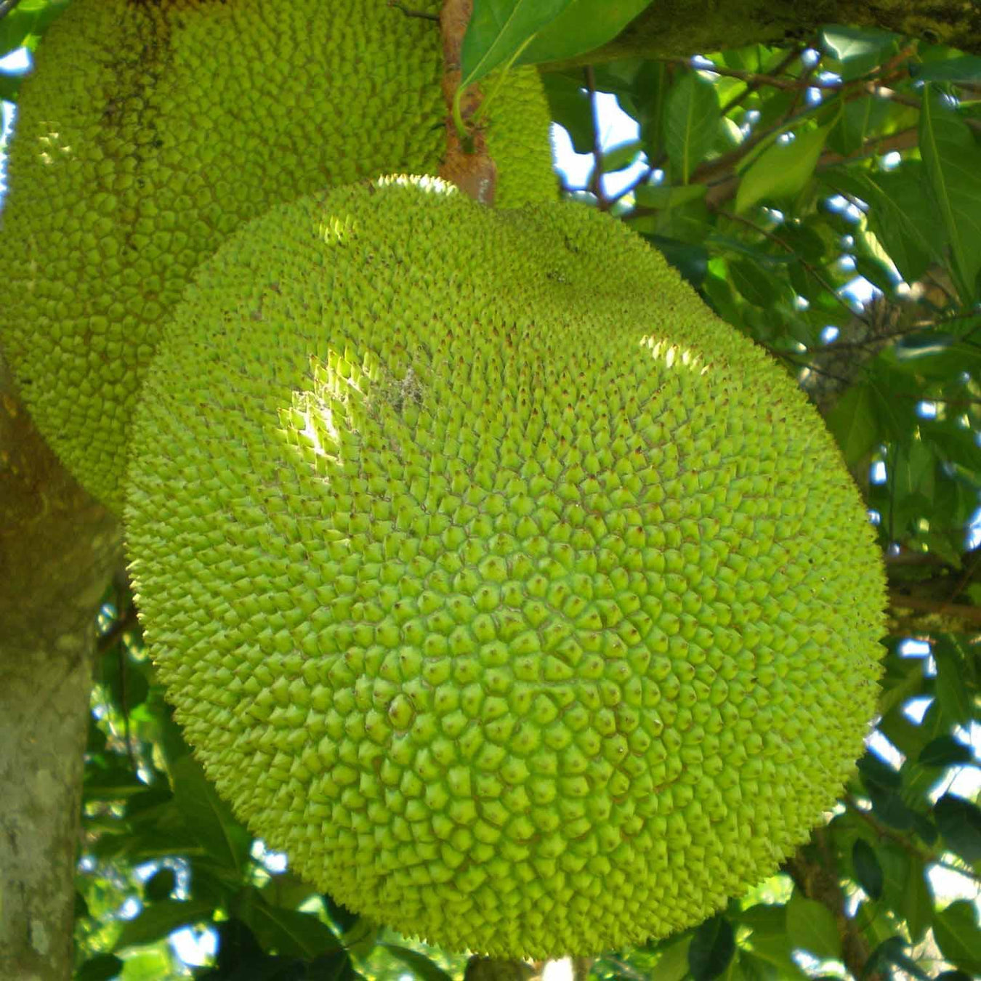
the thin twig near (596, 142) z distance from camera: 120.7 cm
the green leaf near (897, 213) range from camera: 104.7 cm
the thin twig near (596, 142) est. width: 0.6 cm
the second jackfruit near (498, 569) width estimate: 30.3 cm
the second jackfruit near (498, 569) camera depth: 72.7 cm
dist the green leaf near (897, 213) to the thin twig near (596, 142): 24.8 cm
